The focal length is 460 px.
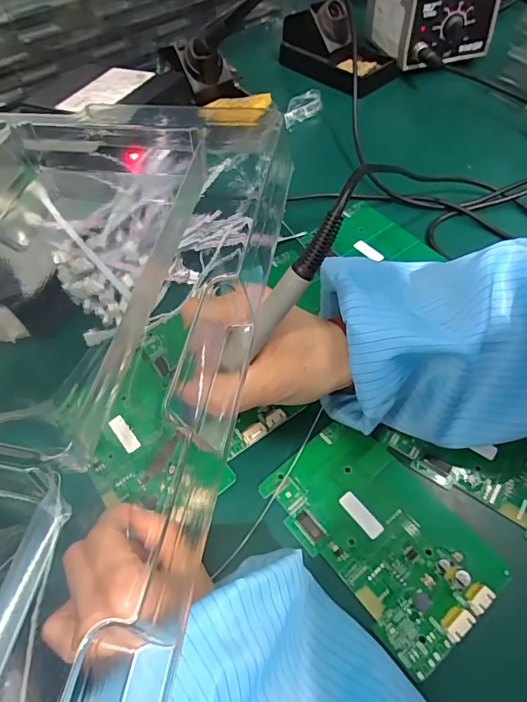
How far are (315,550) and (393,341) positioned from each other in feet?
0.447

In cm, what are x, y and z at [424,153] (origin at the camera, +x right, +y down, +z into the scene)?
(21.5, -26.3, 60.7)

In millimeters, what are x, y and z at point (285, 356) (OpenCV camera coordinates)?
(12, 3, 244)

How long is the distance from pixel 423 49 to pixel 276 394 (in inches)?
21.34

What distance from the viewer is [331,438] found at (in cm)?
31.8

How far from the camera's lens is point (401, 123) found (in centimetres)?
61.8

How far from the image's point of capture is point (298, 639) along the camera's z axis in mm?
245

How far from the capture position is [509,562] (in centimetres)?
27.3

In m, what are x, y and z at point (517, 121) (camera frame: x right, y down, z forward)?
(0.306, -0.277, 0.550)

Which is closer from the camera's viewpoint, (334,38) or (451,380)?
(451,380)

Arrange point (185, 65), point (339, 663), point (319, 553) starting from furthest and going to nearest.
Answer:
point (185, 65)
point (319, 553)
point (339, 663)

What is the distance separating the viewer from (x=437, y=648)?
250 millimetres

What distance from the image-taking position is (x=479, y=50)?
23.13 inches

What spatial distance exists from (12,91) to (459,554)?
2.295 feet

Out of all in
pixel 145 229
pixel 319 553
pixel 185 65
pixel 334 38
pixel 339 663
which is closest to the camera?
pixel 339 663

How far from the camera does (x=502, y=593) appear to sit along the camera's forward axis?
10.25 inches

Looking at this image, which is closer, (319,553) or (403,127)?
(319,553)

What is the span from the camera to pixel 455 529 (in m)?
0.283

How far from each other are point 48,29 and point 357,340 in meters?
0.587

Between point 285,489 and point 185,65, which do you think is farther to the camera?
point 185,65

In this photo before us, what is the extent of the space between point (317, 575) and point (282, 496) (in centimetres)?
4.9

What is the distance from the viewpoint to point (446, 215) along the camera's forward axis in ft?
1.455

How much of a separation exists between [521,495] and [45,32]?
0.698 m
